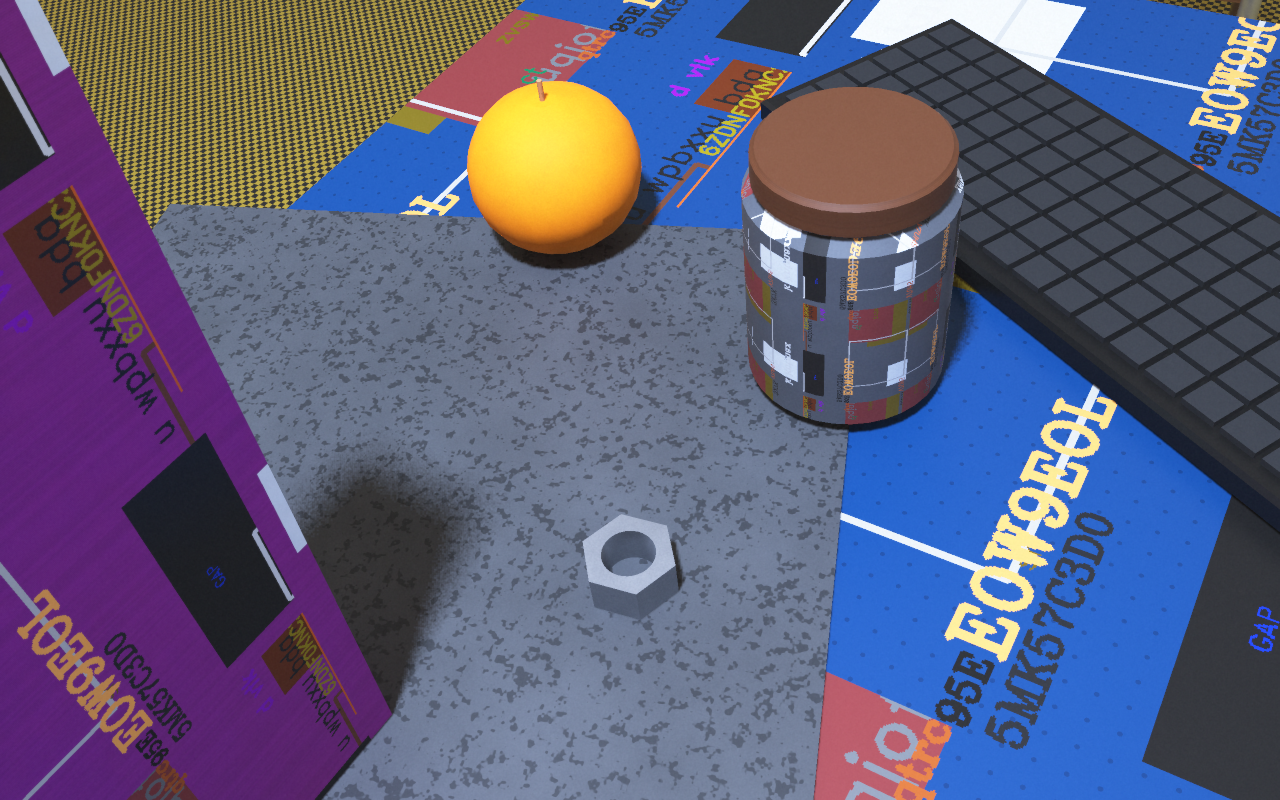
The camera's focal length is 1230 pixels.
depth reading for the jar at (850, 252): 43 cm.
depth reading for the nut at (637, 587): 44 cm.
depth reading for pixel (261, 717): 37 cm.
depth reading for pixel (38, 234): 25 cm.
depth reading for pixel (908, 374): 49 cm.
